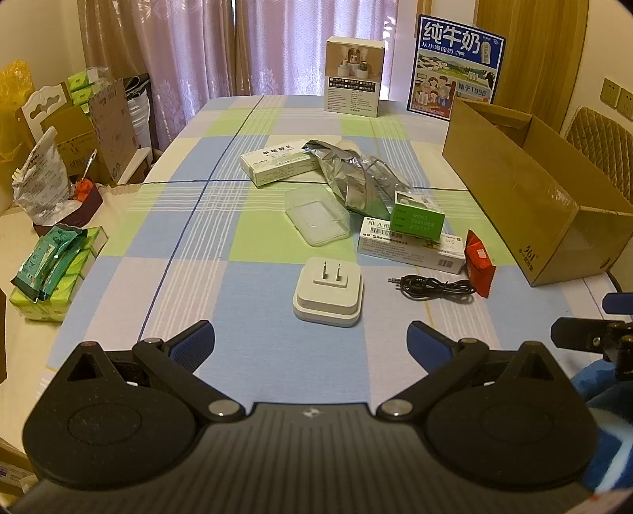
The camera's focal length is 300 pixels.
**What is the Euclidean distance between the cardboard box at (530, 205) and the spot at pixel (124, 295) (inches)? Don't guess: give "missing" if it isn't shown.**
around 19.7 inches

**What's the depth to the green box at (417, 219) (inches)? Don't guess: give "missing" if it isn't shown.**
around 11.4 inches

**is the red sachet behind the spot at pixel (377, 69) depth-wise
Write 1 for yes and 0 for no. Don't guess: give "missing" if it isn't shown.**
0

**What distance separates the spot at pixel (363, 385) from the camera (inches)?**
around 9.1 inches

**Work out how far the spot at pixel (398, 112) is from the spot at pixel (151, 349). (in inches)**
around 30.7 inches

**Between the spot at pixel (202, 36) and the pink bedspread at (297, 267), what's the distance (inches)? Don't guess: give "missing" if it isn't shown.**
missing

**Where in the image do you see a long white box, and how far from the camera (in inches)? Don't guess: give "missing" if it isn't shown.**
(411, 247), 12.4 inches

